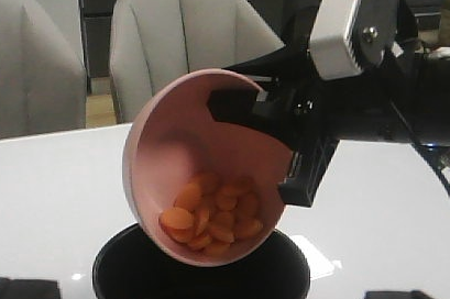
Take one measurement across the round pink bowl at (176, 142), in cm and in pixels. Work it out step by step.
Physical size: about 12.8 cm
Edge pixels: (165, 87), (246, 254)
Size in pixels = sqrt((246 - 165)^2 + (254 - 87)^2) = 186 px
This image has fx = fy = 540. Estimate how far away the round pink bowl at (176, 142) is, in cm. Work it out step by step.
Distance = focal length * physical size / size in pixels = 540 * 12.8 / 186 = 37.2 cm
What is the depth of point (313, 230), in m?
0.637
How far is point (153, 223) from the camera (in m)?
0.368
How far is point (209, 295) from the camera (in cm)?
51.3
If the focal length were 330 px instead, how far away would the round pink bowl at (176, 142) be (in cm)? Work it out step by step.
Distance = focal length * physical size / size in pixels = 330 * 12.8 / 186 = 22.7 cm
